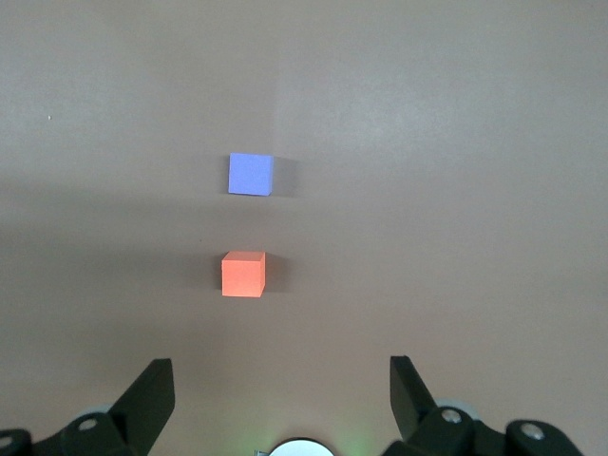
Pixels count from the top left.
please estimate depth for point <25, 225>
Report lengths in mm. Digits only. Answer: 642
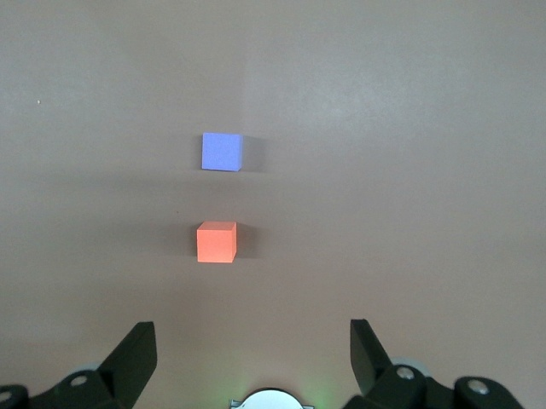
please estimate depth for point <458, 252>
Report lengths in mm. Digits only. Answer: 639
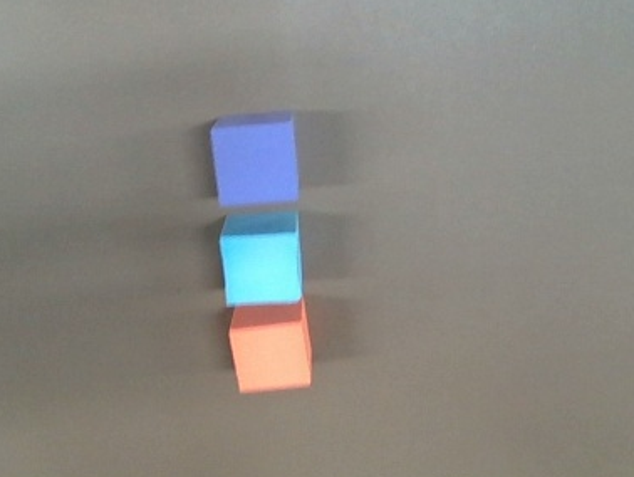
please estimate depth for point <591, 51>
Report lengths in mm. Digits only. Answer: 522
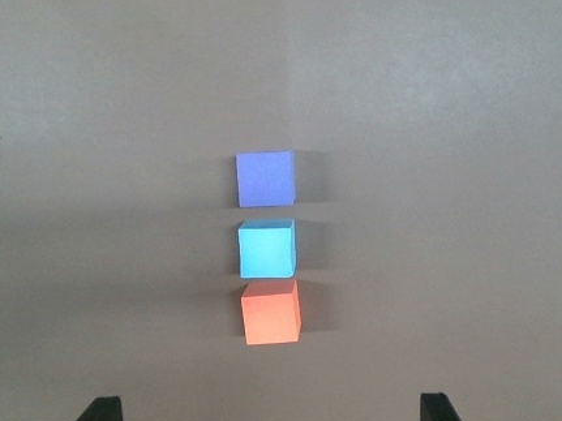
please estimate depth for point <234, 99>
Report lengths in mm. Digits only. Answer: 621
